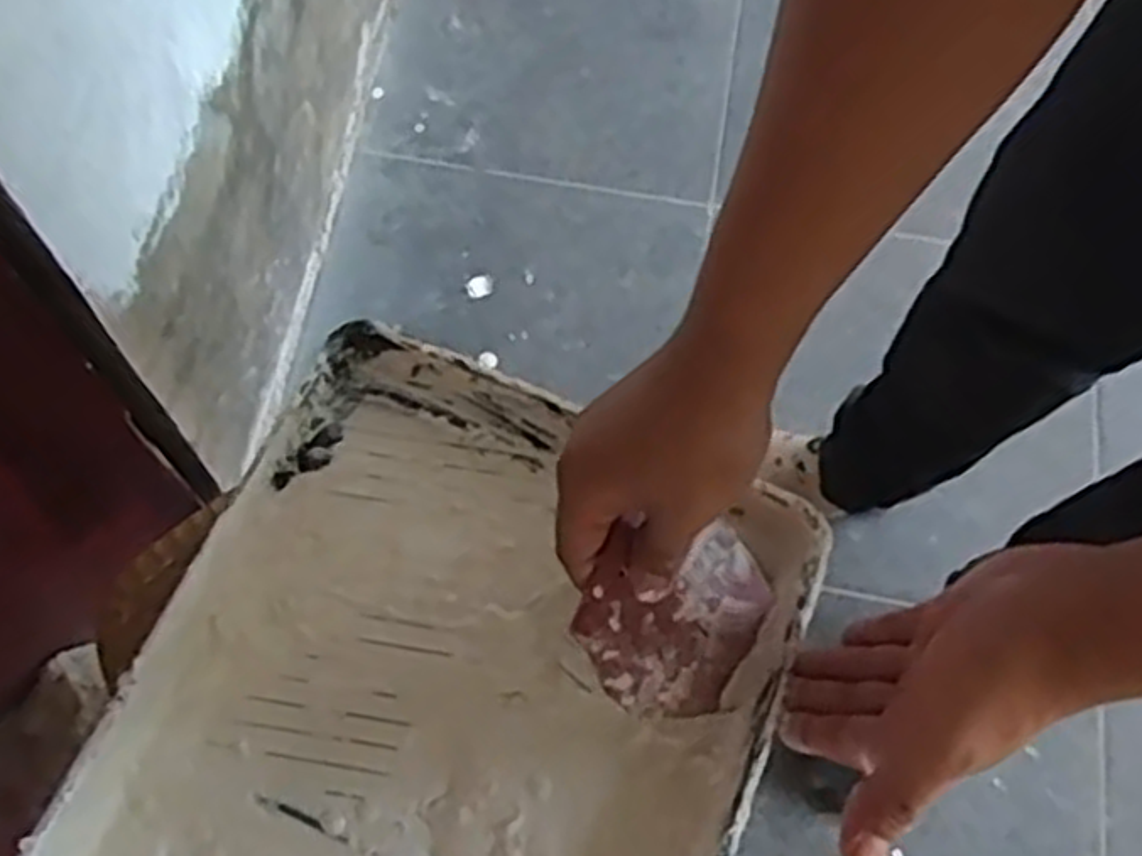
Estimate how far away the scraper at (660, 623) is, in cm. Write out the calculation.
Edges: (573, 617), (766, 617)
Actual span ~ 8.9 cm
Span in the image = 766 - 573 = 193 px
Focal length ~ 1130 px
Distance from the camera = focal length * actual span / span in the image = 1130 * 8.9 / 193 = 52.1 cm
